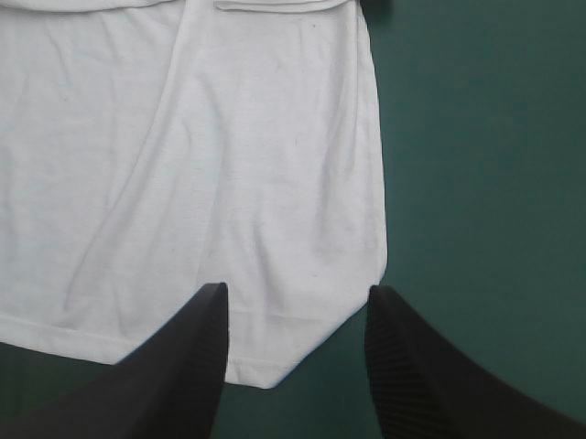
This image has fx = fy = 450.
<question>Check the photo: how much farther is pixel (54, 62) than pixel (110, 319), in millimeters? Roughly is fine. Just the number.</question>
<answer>79</answer>
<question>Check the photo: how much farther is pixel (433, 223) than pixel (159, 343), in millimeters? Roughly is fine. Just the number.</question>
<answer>297</answer>
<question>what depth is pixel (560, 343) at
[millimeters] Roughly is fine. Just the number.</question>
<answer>350</answer>
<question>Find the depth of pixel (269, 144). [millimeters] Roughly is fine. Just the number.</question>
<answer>416</answer>
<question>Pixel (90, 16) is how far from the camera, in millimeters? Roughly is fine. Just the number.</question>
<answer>468</answer>
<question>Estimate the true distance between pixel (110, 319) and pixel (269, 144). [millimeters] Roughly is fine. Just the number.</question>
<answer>201</answer>
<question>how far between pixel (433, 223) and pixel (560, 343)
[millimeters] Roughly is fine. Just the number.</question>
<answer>129</answer>
